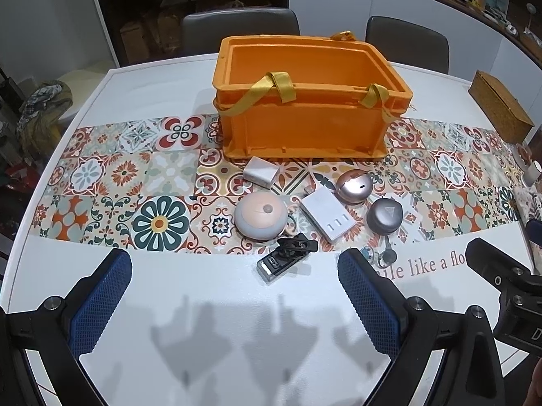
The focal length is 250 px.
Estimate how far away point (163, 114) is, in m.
0.518
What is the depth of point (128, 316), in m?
0.277
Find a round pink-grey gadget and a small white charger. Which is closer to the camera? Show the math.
Round pink-grey gadget: pixel (261, 216), depth ≈ 31.9 cm
Small white charger: pixel (260, 169), depth ≈ 37.8 cm
Comparison: 31.9 < 37.8
Closer to the camera: round pink-grey gadget
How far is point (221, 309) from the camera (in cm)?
28.2
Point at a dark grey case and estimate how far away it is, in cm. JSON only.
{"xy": [385, 214], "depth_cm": 30.9}
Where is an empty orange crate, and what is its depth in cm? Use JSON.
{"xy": [303, 114], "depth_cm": 33.7}
